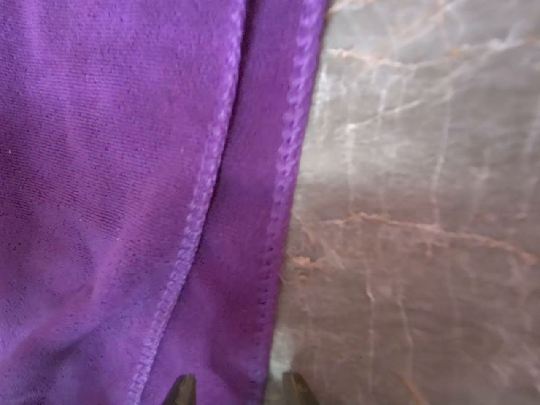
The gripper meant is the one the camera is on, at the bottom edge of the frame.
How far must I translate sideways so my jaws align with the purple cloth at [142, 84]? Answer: left: 3.5 cm
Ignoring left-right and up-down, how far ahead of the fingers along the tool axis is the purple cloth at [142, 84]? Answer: 5.2 cm
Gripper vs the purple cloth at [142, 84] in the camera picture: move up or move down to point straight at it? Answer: up
